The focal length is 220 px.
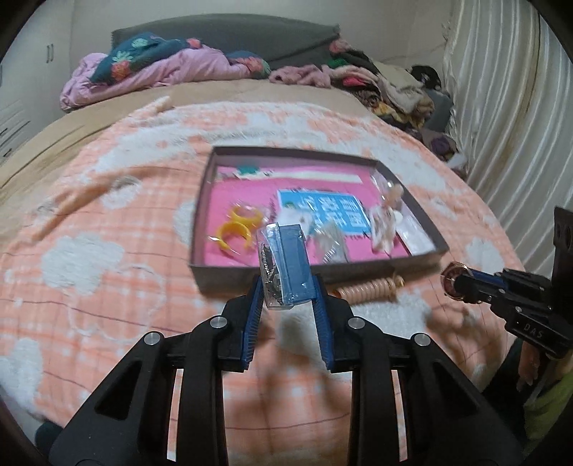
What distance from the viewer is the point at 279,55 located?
1.495m

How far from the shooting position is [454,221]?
34.8 centimetres

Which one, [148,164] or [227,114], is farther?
[227,114]

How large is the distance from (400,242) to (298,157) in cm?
21.3

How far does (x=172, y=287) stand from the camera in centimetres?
18.4

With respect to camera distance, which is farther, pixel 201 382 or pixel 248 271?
pixel 248 271

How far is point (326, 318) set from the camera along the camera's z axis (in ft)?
0.273

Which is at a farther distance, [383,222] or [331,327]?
[383,222]

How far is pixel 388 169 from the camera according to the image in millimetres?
362

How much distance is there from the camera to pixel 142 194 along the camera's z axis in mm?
268

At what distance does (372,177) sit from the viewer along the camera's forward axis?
0.394 meters

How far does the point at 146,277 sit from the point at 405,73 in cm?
223.4

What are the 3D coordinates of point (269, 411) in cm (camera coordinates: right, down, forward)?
(-1.3, 14.3, 12.8)

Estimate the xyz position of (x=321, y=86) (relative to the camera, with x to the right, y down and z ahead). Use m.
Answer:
(0.236, -0.951, 1.253)

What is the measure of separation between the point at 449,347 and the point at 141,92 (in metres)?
1.578

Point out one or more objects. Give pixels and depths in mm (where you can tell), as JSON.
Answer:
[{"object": "blue card", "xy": [324, 214]}, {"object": "tray", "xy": [315, 274]}, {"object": "blue packet", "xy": [287, 267], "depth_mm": 107}]

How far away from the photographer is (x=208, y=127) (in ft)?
1.549

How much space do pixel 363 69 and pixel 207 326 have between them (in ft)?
6.089
